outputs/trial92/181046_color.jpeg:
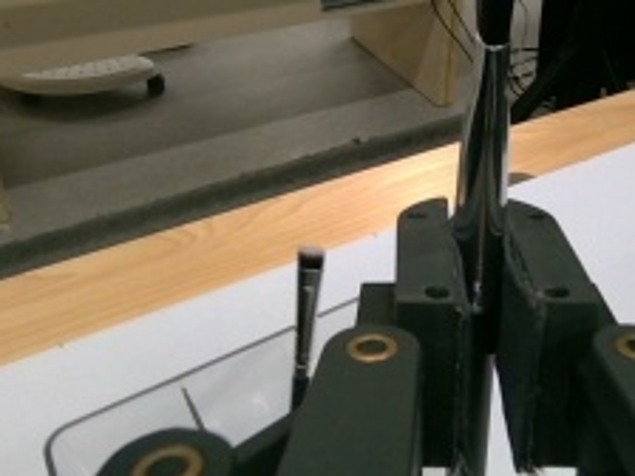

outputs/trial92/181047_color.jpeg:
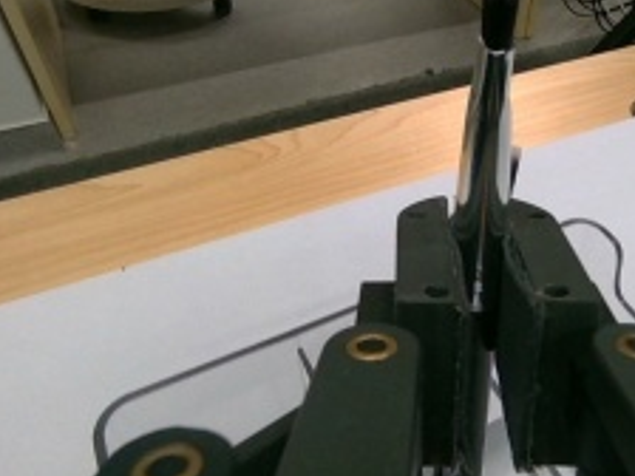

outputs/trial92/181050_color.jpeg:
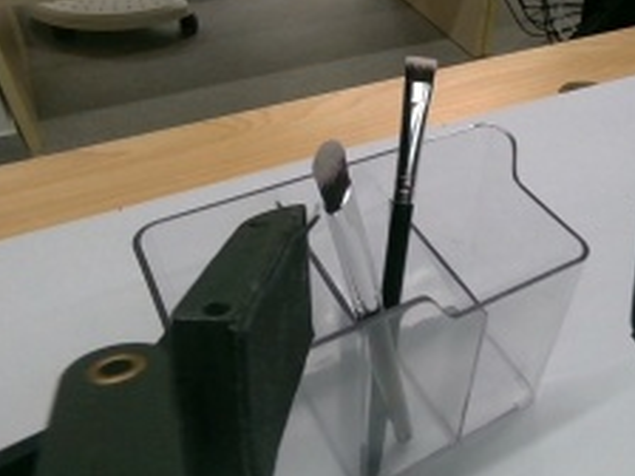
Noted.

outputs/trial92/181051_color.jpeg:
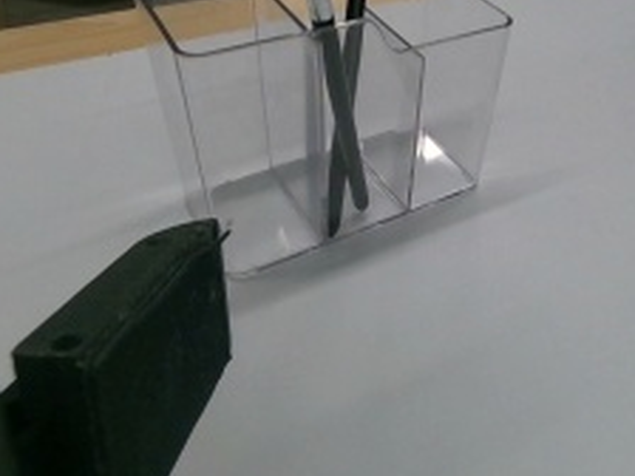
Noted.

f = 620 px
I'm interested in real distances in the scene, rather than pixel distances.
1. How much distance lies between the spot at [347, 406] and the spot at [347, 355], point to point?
2.1 cm.
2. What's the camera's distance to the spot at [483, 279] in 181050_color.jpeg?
23.9 cm.
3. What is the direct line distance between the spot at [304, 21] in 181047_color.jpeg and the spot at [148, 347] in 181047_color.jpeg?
160.5 cm.
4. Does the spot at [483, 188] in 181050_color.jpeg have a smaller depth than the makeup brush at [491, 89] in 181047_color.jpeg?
No.
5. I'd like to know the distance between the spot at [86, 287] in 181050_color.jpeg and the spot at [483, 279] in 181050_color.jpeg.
18.5 cm.
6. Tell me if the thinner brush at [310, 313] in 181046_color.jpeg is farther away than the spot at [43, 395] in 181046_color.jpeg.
No.
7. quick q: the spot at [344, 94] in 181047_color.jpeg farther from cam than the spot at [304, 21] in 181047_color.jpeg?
No.
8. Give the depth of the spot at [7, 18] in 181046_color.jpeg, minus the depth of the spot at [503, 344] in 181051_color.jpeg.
99.5 cm.
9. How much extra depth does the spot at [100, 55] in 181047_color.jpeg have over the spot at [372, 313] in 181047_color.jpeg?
156.7 cm.
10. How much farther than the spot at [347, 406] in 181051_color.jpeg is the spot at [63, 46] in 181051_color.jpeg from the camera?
20.9 cm.
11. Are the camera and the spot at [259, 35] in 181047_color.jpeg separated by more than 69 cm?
Yes.
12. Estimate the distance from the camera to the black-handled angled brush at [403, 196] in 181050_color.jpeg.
20.1 cm.
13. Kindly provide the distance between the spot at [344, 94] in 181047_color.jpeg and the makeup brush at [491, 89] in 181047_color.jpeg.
142.6 cm.
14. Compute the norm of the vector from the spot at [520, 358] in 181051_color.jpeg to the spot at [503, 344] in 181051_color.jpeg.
0.8 cm.
